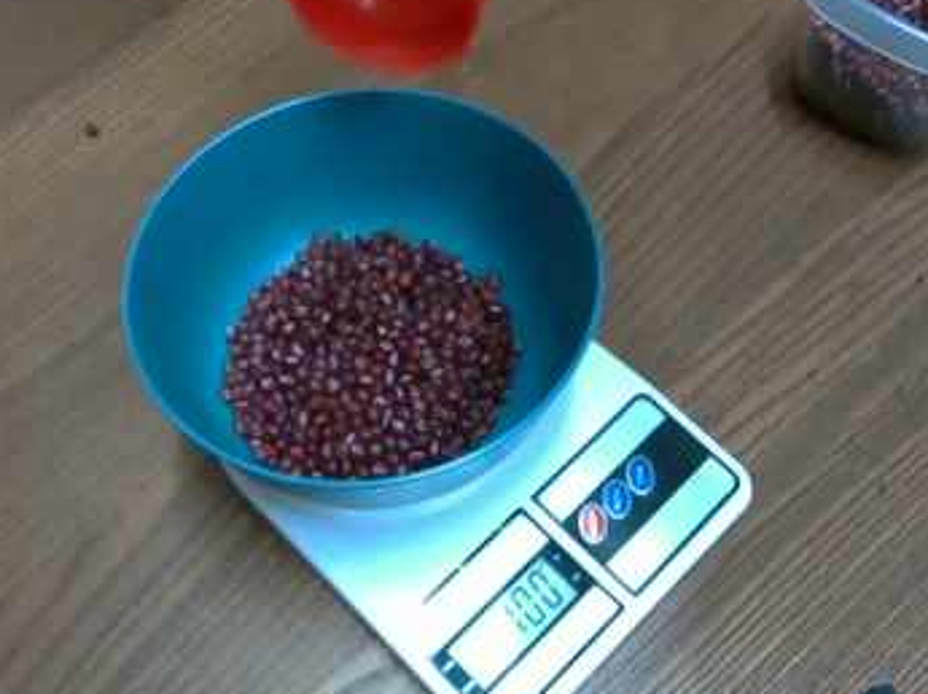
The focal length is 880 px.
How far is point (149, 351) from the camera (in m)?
0.30
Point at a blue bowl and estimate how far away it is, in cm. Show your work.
Position in the image: (351, 162)
Endpoints: (224, 458), (501, 119)
Apparent size = √((501 − 224)² + (458 − 119)²) = 438 px
Real size ≈ 16.4 cm
Depth = focal length × real size / apparent size = 880 × 16.4 / 438 = 32.9 cm
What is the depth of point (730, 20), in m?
0.48
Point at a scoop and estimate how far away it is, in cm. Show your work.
Position in the image: (385, 12)
Endpoints: (299, 17), (477, 17)
Apparent size = 477 − 299 = 178 px
Real size ≈ 5.8 cm
Depth = focal length × real size / apparent size = 880 × 5.8 / 178 = 28.7 cm
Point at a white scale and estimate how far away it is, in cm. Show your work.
Position in the image: (501, 576)
Endpoints: (364, 618), (619, 363)
Apparent size = √((619 − 364)² + (618 − 363)²) = 361 px
Real size ≈ 14.9 cm
Depth = focal length × real size / apparent size = 880 × 14.9 / 361 = 36.3 cm
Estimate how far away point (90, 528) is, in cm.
37.6
